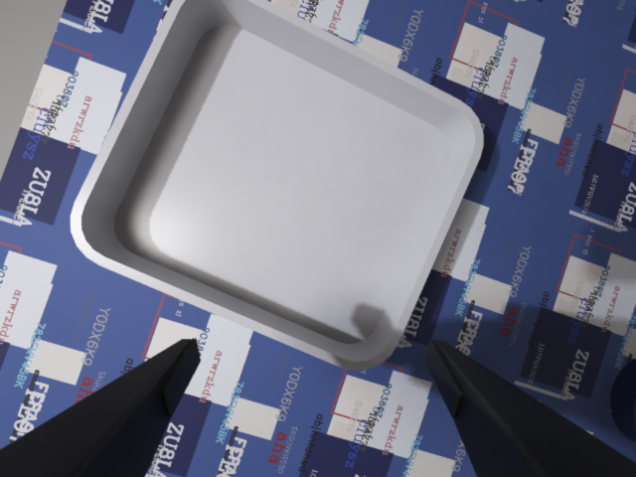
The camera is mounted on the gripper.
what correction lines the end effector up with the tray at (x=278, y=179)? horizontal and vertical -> Left by 0.031 meters and up by 0.063 meters.
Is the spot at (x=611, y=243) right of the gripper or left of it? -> Right.
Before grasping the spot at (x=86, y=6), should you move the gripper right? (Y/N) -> N.
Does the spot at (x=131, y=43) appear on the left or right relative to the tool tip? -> Left.
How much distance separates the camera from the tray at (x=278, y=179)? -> 0.222 meters.
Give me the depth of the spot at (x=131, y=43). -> 0.216 meters.
